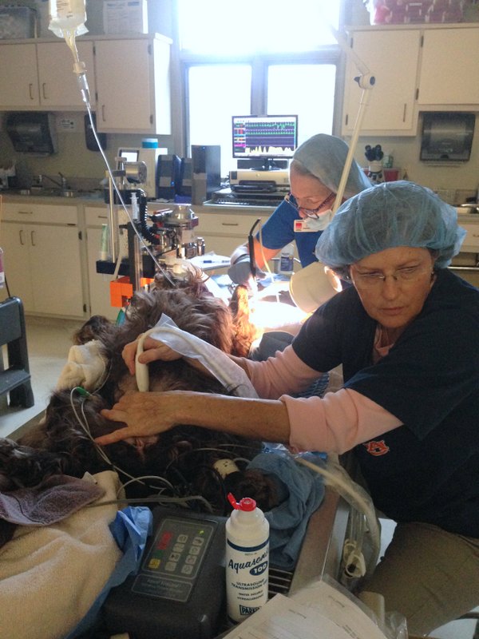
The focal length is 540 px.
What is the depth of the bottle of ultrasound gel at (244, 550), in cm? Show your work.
Edge pixels: (246, 497), (246, 618)
True span ≈ 15.9 cm
Span in the image = 618 - 497 = 121 px
Depth = focal length × true span / span in the image = 540 × 15.9 / 121 = 71.0 cm
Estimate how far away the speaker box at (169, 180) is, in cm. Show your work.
Edge pixels: (168, 154), (167, 200)
True span ≈ 35.3 cm
Span in the image = √((168 - 167)² + (200 - 154)²) = 46 px
Depth = focal length × true span / span in the image = 540 × 35.3 / 46 = 414.4 cm
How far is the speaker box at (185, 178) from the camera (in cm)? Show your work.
Edge pixels: (186, 157), (185, 198)
True span ≈ 30.8 cm
Span in the image = √((186 - 185)² + (198 - 157)²) = 41 px
Depth = focal length × true span / span in the image = 540 × 30.8 / 41 = 405.7 cm
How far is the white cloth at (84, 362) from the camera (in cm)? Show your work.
Edge pixels: (99, 341), (57, 389)
True span ≈ 14.9 cm
Span in the image = √((99 - 57)² + (389 - 341)²) = 64 px
Depth = focal length × true span / span in the image = 540 × 14.9 / 64 = 125.7 cm
